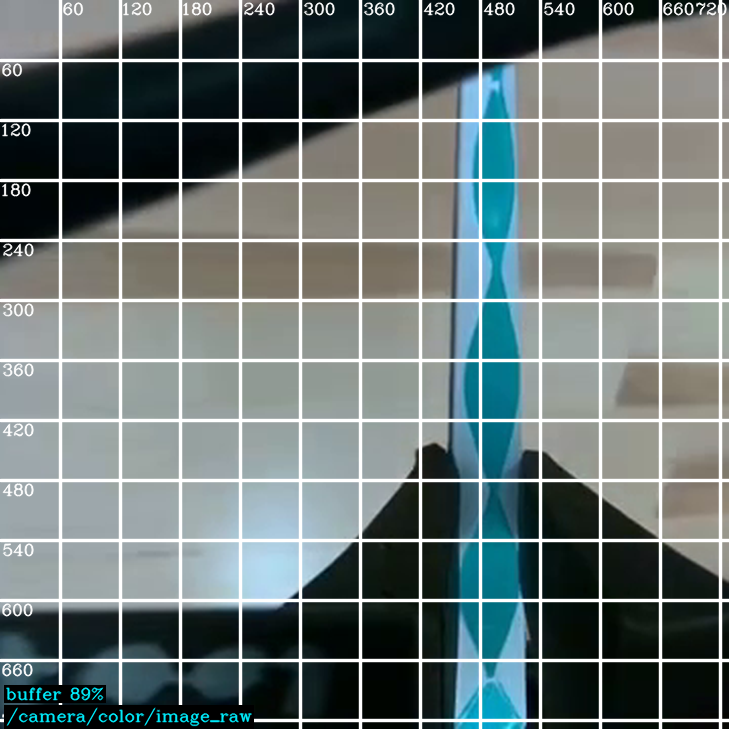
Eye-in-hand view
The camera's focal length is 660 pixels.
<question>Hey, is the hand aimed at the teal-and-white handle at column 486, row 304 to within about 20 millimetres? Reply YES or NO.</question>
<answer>NO</answer>
